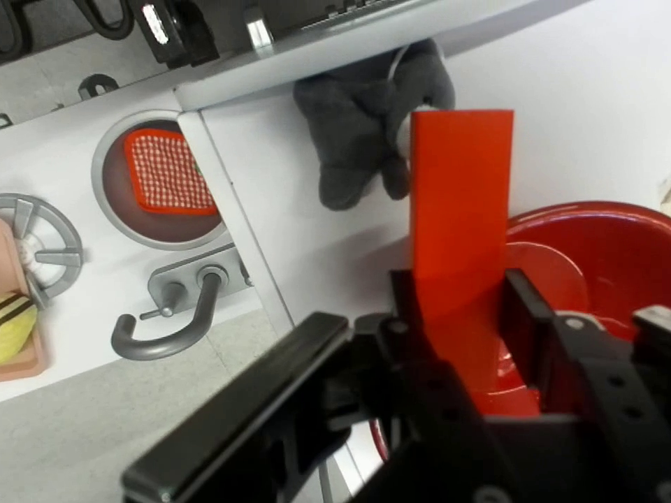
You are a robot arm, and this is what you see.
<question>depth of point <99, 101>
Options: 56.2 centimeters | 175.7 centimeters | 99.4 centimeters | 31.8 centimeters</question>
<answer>56.2 centimeters</answer>
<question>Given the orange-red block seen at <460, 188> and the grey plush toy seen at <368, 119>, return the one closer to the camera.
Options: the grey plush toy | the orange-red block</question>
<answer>the orange-red block</answer>
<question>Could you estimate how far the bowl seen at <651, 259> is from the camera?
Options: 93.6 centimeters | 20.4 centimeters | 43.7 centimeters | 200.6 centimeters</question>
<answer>20.4 centimeters</answer>
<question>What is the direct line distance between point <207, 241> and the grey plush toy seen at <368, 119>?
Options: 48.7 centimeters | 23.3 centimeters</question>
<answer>48.7 centimeters</answer>
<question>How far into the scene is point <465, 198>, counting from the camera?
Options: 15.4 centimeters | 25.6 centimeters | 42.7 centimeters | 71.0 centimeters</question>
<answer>15.4 centimeters</answer>
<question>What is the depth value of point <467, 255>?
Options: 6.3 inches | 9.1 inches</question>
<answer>6.3 inches</answer>
